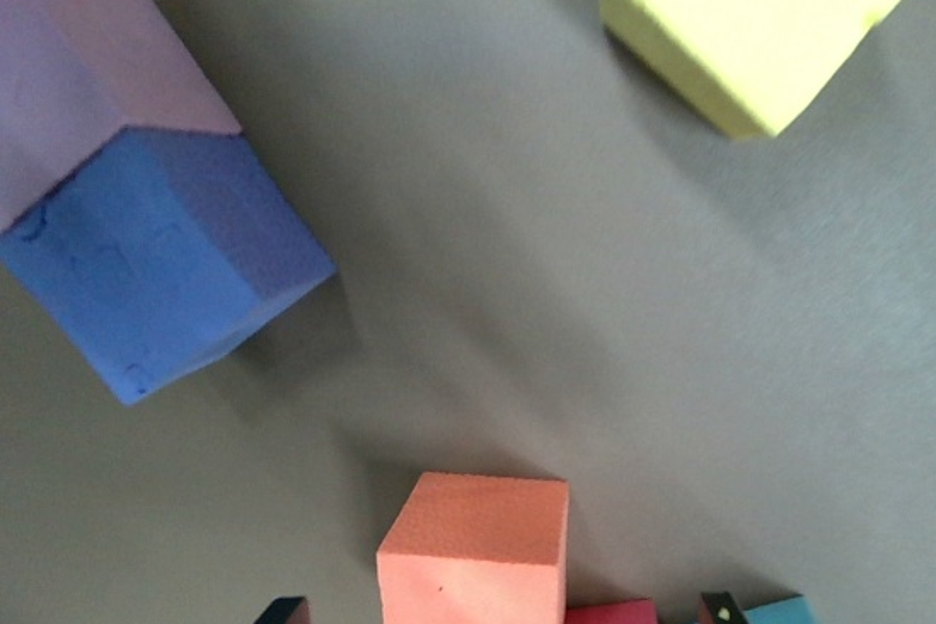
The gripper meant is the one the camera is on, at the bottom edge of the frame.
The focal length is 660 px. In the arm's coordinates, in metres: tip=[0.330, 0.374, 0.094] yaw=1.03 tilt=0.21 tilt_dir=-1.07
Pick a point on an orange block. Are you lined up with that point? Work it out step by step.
Orange block: at (473, 590)
Going straight down, the gripper lands at: (545, 441)
Error right in the picture ≈ -0.019 m
Error up in the picture ≈ -0.027 m
Picture right, in the arm's axes = (cos(yaw), sin(yaw)) = (cos(1.03), sin(1.03)) = (0.515, 0.857)
Picture up, in the arm's axes = (-sin(yaw), cos(yaw)) = (-0.857, 0.515)
Move = error right × picture right + error up × picture up = -0.019 × (0.515, 0.857) + (-0.027) × (-0.857, 0.515) = (0.013, -0.030) m
Goal = tip + move = (0.330, 0.374) + (0.013, -0.030) = (0.343, 0.344) m
Length of the move = √(0.013² + (-0.030)²) = 0.033 m
Lined up (within 0.02 m)? 0.033 ≥ 0.02, so no
